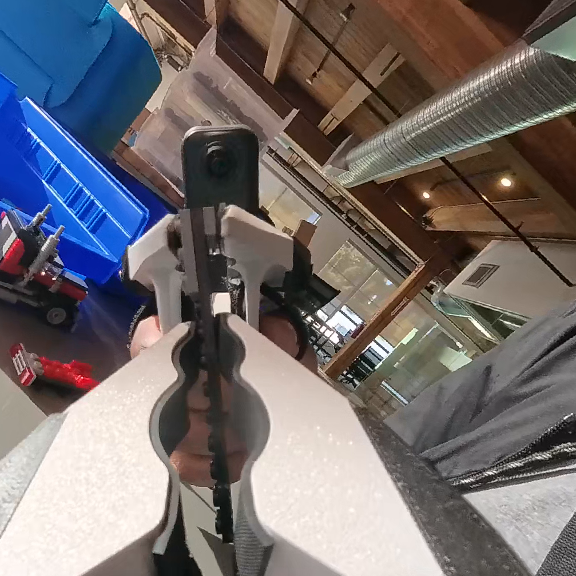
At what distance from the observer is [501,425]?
0.289 metres

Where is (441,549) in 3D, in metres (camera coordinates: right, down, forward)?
(0.022, 0.039, 0.067)

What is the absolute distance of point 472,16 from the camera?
12.922 feet

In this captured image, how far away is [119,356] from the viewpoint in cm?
38.1

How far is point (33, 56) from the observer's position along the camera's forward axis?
0.635 metres

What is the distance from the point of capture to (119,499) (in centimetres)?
6.7

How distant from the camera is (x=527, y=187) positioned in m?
5.710

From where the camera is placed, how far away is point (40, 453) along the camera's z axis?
2.92 inches

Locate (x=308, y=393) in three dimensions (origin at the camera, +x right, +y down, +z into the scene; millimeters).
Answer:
(3, 24, 100)

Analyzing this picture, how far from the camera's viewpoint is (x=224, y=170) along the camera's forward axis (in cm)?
28.4

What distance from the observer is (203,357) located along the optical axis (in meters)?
0.135
